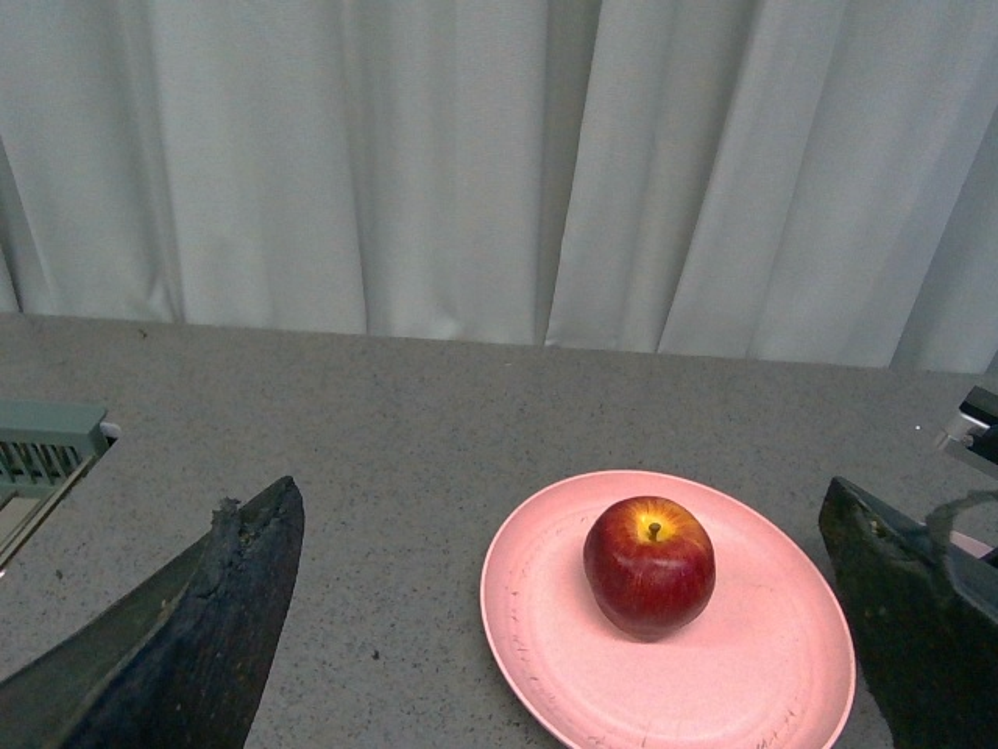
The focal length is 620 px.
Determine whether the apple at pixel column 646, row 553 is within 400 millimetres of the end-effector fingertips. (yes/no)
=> yes
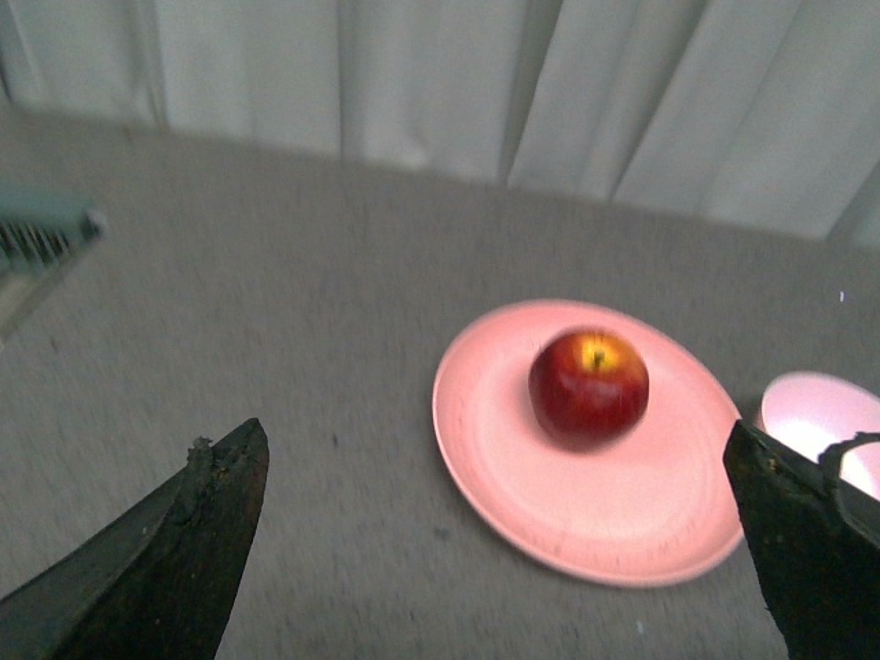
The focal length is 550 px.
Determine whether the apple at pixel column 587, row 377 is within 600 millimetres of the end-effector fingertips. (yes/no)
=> yes
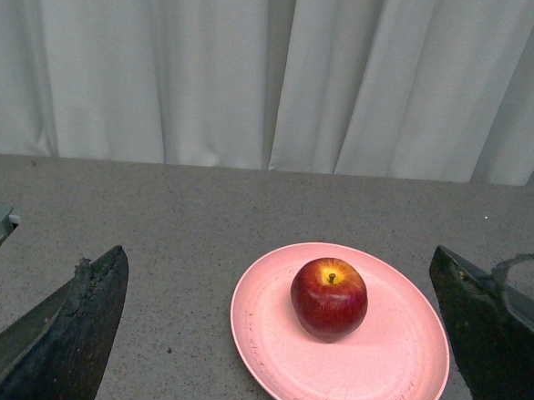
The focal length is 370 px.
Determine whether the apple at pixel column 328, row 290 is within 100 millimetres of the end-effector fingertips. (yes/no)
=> no
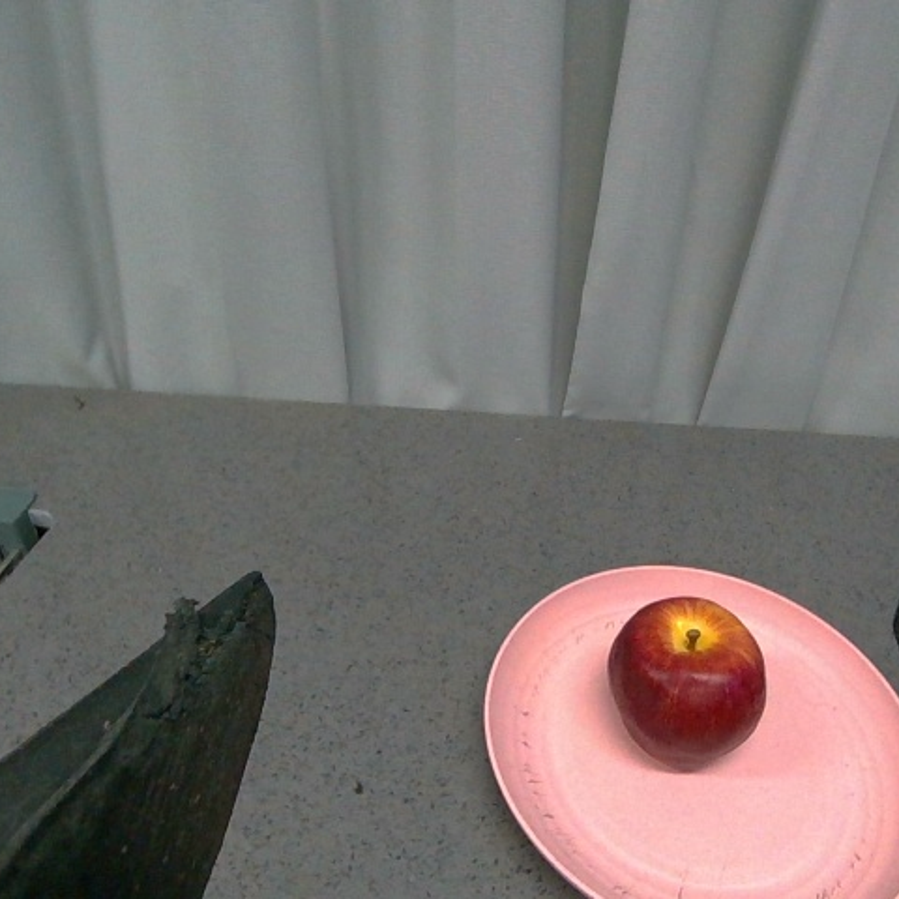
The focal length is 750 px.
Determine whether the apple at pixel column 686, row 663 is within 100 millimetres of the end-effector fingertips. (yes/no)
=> no
